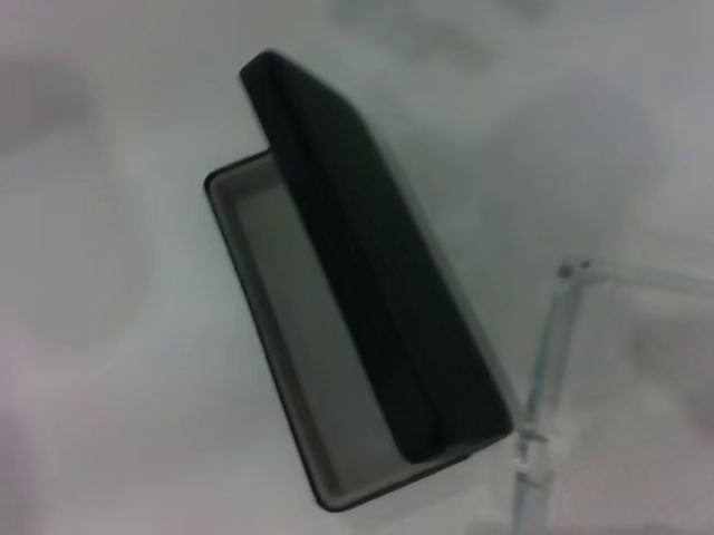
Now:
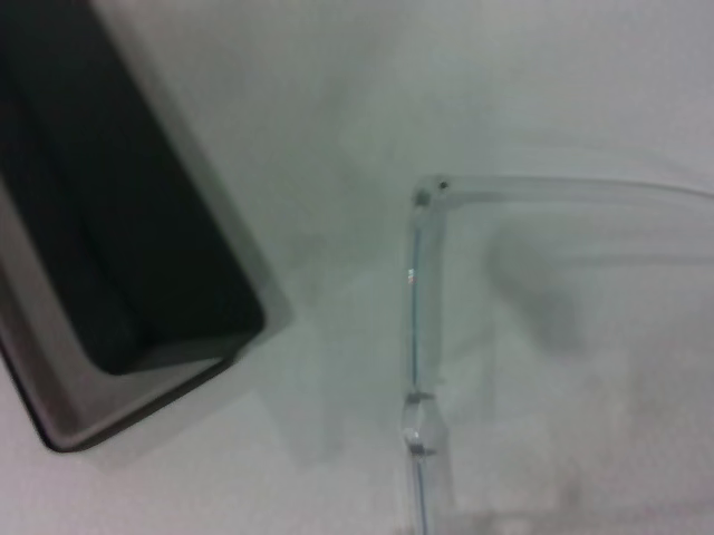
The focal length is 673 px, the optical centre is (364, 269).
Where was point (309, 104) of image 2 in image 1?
[549, 230]
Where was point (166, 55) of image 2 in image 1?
[428, 180]
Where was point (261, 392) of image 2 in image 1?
[491, 483]
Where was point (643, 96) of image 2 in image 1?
out of view
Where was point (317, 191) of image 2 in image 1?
[552, 308]
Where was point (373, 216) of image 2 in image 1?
[603, 337]
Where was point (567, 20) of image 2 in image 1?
out of view
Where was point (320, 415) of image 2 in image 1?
[545, 513]
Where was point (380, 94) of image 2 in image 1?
[616, 227]
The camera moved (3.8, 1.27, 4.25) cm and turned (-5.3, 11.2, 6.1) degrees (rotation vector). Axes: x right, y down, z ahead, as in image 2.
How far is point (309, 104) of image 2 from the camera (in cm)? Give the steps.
Same point in image 1: (549, 230)
Lens distortion: small
Corrected for the turn = (549, 230) rotated by (5.3, -11.2, -6.1) degrees = (406, 157)
Shift in x = 406 - 309 = 97 px
Pixels from centre = 406 - 364 = 42 px
Depth = (focal length * move right - pixels from centre * move ahead) / shift = (673 * 3.8 - 42 * 4.25) / 97 = (2557.4 - 178.5) / 97 = 2378.9 / 97 = 24.5 cm
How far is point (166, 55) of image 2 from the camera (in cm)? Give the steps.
Same point in image 1: (428, 180)
Lens distortion: small
Corrected for the turn = (428, 180) rotated by (5.3, -11.2, -6.1) degrees = (283, 116)
Shift in x = 283 - 166 = 117 px
Pixels from centre = 283 - 364 = -81 px
Depth = (focal length * move right - pixels from centre * move ahead) / shift = (673 * 3.8 - (-81) * 4.25) / 117 = (2557.4 - (-344.25)) / 117 = 2901.65 / 117 = 24.8 cm
